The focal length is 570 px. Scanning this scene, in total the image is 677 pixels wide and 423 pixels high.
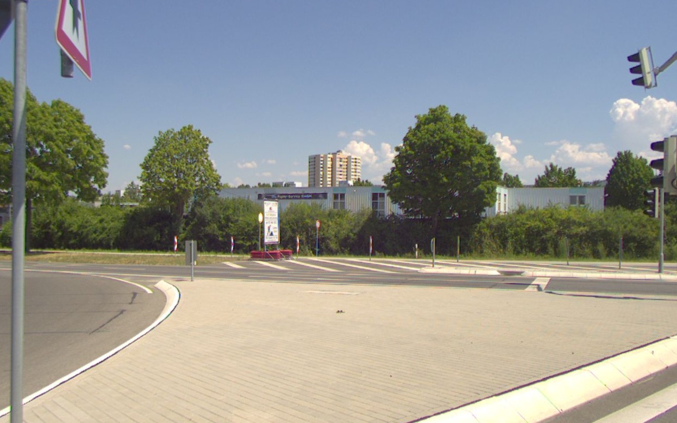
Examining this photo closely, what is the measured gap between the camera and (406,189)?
4472 centimetres

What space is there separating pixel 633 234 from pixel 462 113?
14.6m

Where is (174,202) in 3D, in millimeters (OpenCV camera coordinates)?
(-16239, -876, 55555)

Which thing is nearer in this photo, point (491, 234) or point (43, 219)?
point (491, 234)

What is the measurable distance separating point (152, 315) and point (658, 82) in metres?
16.3

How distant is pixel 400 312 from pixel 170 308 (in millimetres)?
4017

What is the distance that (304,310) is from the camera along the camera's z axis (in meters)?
9.90

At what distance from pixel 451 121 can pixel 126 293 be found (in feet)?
117

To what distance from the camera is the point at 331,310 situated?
390 inches

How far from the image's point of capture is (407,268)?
91.9 feet

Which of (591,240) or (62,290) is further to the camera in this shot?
(591,240)

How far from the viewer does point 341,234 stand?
49.1 m

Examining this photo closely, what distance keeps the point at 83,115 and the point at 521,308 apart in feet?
146

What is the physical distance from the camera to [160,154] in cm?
5539

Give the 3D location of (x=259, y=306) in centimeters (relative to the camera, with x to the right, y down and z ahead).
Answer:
(-146, 167, 1037)

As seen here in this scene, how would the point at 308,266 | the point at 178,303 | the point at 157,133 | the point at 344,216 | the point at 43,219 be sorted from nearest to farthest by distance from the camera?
the point at 178,303 → the point at 308,266 → the point at 344,216 → the point at 157,133 → the point at 43,219

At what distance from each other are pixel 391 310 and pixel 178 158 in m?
50.3

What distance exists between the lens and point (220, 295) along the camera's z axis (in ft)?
40.1

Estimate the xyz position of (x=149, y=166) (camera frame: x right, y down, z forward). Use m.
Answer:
(-18.82, -4.31, 55.63)

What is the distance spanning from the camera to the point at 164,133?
55554 mm

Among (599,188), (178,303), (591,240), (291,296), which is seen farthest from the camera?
(599,188)

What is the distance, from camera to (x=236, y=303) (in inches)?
424

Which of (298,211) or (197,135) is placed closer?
(298,211)
